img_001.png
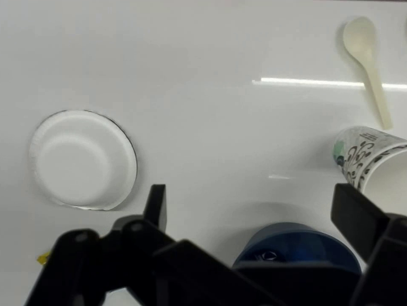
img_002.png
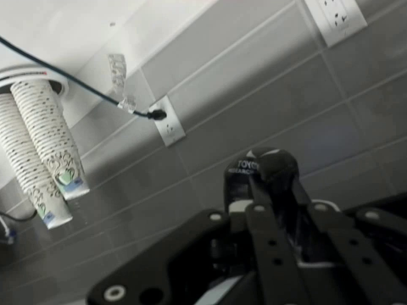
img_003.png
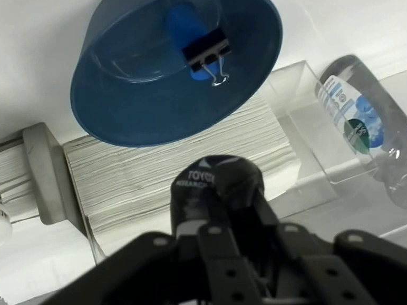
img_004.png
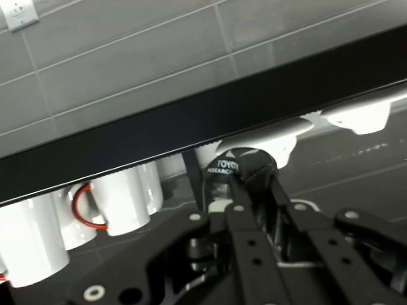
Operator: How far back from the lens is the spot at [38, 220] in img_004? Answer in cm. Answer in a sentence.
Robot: From where the picture was taken, the spot at [38, 220] in img_004 is about 45.5 centimeters away.
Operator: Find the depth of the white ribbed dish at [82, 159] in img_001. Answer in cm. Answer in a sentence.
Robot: From the lens, the white ribbed dish at [82, 159] in img_001 is about 43.0 centimeters away.
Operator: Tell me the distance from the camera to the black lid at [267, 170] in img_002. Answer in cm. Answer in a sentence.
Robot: Seen from the camera, the black lid at [267, 170] in img_002 lies at a depth of 15.6 centimeters.
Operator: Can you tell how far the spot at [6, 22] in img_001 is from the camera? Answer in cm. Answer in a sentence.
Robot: From the lens, the spot at [6, 22] in img_001 is about 38.0 centimeters away.
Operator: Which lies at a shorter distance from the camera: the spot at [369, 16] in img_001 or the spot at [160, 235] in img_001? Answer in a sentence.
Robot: Looking at the spot at [369, 16] in img_001 and the spot at [160, 235] in img_001, the camera sits closer to the spot at [160, 235] in img_001.
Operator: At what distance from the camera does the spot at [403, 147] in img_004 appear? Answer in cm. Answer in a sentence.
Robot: The spot at [403, 147] in img_004 sits 59.6 centimeters from the camera.
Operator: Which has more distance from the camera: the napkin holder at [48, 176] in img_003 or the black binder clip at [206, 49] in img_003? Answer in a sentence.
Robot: As for the black binder clip at [206, 49] in img_003 and the napkin holder at [48, 176] in img_003, the farther away is the napkin holder.
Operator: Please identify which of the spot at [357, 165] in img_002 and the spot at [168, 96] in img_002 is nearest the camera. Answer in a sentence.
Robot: Looking at the spot at [357, 165] in img_002 and the spot at [168, 96] in img_002, what sits nearer the lens is the spot at [357, 165] in img_002.
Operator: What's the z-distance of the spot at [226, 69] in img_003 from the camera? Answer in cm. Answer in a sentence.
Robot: In camera coordinates, the spot at [226, 69] in img_003 has a depth of 36.8 centimeters.
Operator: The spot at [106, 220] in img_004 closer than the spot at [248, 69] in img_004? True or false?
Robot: true
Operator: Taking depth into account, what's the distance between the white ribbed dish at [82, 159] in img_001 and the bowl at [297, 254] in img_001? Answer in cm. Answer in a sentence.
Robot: Between the white ribbed dish at [82, 159] in img_001 and the bowl at [297, 254] in img_001, the distance is 34.0 centimeters.
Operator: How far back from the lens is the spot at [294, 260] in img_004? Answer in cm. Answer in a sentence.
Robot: The camera is separated from the spot at [294, 260] in img_004 by 12.1 centimeters.
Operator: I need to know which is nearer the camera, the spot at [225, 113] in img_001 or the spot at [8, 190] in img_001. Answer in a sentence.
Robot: Looking at the spot at [225, 113] in img_001 and the spot at [8, 190] in img_001, what sits nearer the lens is the spot at [225, 113] in img_001.
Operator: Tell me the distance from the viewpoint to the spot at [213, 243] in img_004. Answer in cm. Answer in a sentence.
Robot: Seen from the camera, the spot at [213, 243] in img_004 lies at a depth of 12.1 centimeters.
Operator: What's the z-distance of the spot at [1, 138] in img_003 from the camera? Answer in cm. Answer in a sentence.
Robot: Seen from the camera, the spot at [1, 138] in img_003 lies at a depth of 37.5 centimeters.
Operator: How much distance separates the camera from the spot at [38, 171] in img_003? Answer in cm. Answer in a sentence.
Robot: Seen from the camera, the spot at [38, 171] in img_003 lies at a depth of 35.5 centimeters.
